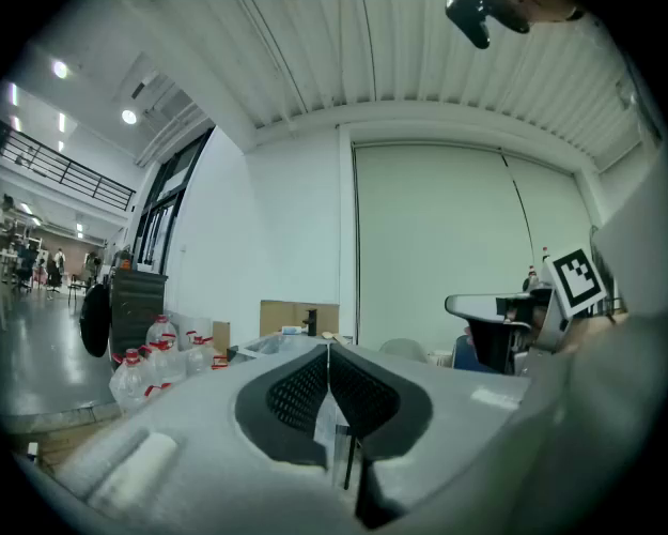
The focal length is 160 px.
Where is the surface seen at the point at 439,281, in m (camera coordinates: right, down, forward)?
(0.823, 0.113, 1.129)

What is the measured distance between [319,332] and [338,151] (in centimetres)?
152.8

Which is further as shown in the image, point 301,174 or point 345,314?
point 301,174

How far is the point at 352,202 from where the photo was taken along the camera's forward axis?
114.0 centimetres

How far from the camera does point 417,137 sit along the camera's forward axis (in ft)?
4.22

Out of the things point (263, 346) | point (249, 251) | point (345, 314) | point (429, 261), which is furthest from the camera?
point (249, 251)

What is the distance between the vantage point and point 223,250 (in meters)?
1.37

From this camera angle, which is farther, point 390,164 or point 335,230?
point 390,164

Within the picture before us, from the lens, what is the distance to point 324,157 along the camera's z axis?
1311 mm

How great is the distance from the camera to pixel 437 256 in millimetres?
1159

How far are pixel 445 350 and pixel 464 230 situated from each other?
0.99 meters

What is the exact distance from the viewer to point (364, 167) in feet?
4.61

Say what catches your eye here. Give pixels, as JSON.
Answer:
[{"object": "jugs", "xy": [153, 357]}]

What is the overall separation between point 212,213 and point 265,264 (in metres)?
1.04

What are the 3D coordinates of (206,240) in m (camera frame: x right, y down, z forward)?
(-1.366, -0.293, 1.457)

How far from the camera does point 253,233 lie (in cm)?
131.7

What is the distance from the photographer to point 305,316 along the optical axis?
3.492ft

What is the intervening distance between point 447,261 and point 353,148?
141.8cm
